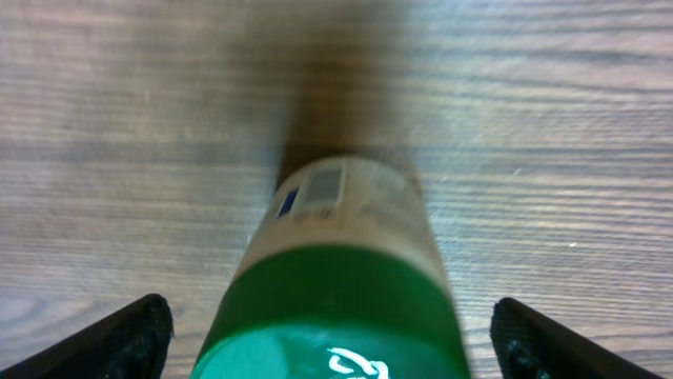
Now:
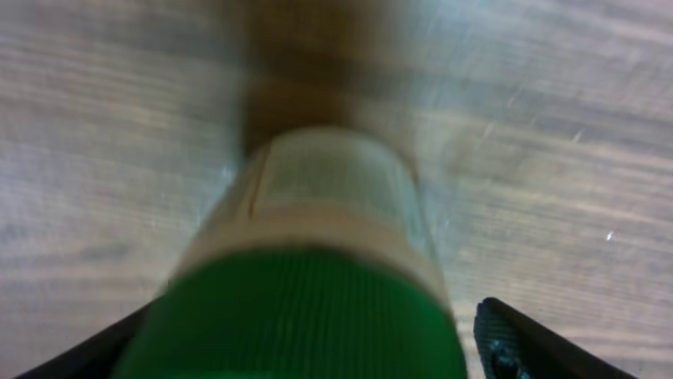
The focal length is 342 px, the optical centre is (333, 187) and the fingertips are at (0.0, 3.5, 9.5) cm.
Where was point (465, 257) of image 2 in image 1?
[454, 280]
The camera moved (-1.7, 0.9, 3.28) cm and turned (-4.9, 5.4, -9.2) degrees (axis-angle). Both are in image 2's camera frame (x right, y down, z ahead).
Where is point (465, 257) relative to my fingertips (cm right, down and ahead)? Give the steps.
In image 1: (454, 280)
Lens distortion: small
Without the rotation = (454, 280) rotated by (4.9, -5.4, 9.2) degrees = (404, 262)
Disparity in x = 404 - 465 = -61 px
Pixels from centre = 404 - 333 = 71 px
Depth = (focal length · move right - pixels from centre · move ahead) / disparity = (342 · (-1.7) - 71 · 3.28) / (-61) = (-581.4 - 232.88) / (-61) = -814.28 / (-61) = 13.3 cm
Right of the camera = (x - centre x) · depth / focal length = (465 - 333) · 13.3 / 342 = 5.1 cm
Down from the camera = (y - centre y) · depth / focal length = (257 - 187) · 13.3 / 342 = 2.7 cm
From the fingertips = (right, down, depth) - fingertips = (5.1, 2.7, 13.3) - (0.0, 3.5, 9.5) = (5.1, -0.8, 3.8) cm
Between the fingers? no
